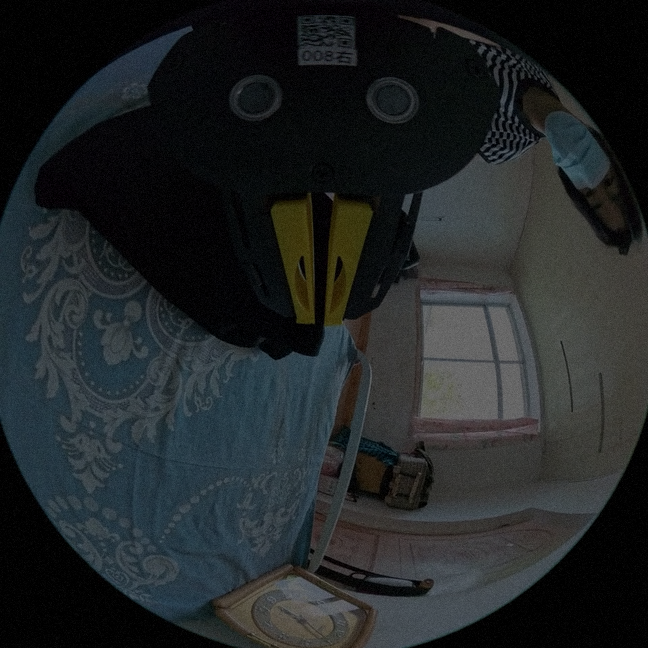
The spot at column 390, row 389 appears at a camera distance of 8.8 feet.
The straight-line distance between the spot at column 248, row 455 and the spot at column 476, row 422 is 10.0 feet.
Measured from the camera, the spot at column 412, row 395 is 8.3 feet away.
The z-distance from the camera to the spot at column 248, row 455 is 0.8 feet.
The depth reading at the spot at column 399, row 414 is 7.9 feet.
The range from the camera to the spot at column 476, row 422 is 6.1 feet.
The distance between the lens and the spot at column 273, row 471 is 1.0 feet.
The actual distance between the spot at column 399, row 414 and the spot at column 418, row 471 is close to 3.8 feet.
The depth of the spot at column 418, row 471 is 4.2 feet.
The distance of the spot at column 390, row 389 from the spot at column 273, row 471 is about 9.0 feet.
